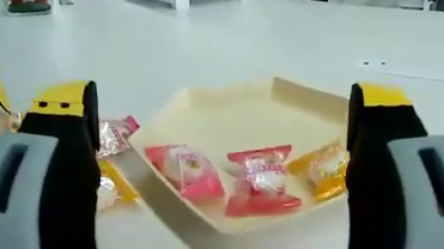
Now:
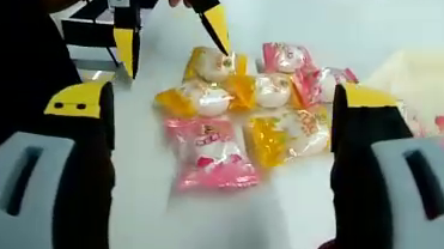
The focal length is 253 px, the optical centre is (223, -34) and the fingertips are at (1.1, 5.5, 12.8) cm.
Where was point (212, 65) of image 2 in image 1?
[4, 127]
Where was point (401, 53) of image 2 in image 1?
[185, 91]
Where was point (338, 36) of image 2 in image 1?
[125, 79]
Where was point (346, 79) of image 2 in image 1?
[126, 129]
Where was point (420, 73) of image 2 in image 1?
[210, 109]
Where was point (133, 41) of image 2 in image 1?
out of view
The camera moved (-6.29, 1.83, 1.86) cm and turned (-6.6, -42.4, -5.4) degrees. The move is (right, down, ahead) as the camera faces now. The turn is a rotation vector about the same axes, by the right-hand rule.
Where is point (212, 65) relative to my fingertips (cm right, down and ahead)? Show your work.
Same point in image 1: (4, 127)
Lens distortion: too large to triangulate
Depth: about 23.3 cm
Right of the camera: about -1.1 cm
Down from the camera: about 9.6 cm
From the fingertips = (right, down, depth) - fingertips = (-1.1, 9.6, 23.3) - (1.1, 5.5, 12.8) = (-2.2, 4.1, 10.5) cm
If I closed now, would that point be between the fingertips? no
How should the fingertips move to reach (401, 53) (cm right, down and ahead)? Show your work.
Same point in image 1: (185, 91)
Lens distortion: too large to triangulate
Depth: about 20.9 cm
Right of the camera: about 19.0 cm
Down from the camera: about 9.2 cm
From the fingertips = (right, down, depth) - fingertips = (19.0, 9.2, 20.9) - (1.1, 5.5, 12.8) = (17.9, 3.7, 8.1) cm
If I closed now, would that point be between the fingertips? no
